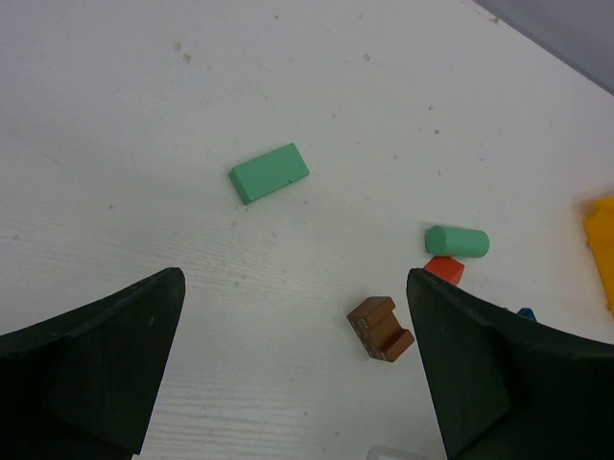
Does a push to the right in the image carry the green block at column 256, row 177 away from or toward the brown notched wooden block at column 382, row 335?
toward
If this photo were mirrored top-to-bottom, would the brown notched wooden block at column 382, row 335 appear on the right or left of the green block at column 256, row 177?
right
